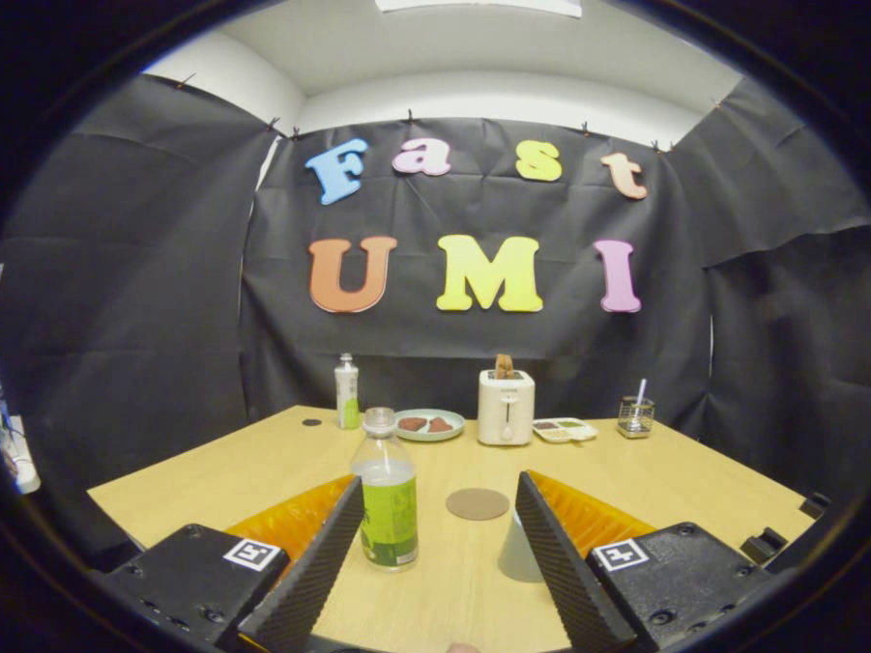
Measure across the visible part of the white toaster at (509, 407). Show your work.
Physical span ~ 12.7 cm
Endpoints: (479, 407), (534, 407)
Apparent span = 534 - 479 = 55 px
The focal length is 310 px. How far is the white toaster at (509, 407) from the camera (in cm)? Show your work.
Distance = focal length * physical span / apparent span = 310 * 12.7 / 55 = 71.6 cm
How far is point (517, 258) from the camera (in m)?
1.01
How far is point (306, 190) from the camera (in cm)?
102.5
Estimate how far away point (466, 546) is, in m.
0.31
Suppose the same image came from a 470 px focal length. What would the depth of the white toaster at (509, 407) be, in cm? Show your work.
Distance = focal length * physical span / apparent span = 470 * 12.7 / 55 = 108.5 cm
